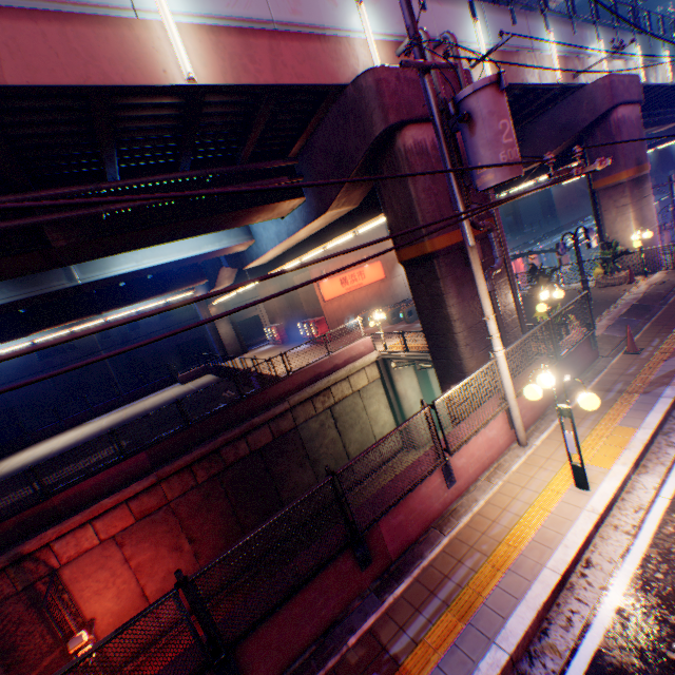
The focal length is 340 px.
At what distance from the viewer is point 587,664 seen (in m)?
4.01

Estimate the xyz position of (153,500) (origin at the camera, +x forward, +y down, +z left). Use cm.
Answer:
(1323, 639, 721)

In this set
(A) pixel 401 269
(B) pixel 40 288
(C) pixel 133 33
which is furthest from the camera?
(A) pixel 401 269

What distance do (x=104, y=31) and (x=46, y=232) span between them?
14.9 feet

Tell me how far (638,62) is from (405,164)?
2088 cm

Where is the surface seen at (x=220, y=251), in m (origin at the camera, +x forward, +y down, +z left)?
(15.92, -4.06, 5.50)

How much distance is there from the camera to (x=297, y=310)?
30406 millimetres

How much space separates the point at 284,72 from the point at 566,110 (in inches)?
619

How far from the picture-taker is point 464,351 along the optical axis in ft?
31.2

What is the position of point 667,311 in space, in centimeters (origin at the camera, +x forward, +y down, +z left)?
(1191, -91, -1163)

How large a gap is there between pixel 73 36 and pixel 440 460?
962 cm

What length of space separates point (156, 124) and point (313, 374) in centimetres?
1212

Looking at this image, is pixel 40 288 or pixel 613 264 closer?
pixel 40 288

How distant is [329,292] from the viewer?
88.4 feet

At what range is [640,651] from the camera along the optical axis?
3.97 m

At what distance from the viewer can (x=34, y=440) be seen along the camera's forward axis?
2809cm

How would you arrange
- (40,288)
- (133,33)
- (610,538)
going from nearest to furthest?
(610,538) < (133,33) < (40,288)

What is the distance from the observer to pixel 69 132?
6773 mm

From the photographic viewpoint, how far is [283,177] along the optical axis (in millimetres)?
10758

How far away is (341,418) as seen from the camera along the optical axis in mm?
17891

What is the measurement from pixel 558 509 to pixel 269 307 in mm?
32233

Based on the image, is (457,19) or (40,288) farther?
(40,288)

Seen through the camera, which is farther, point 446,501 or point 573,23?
point 573,23
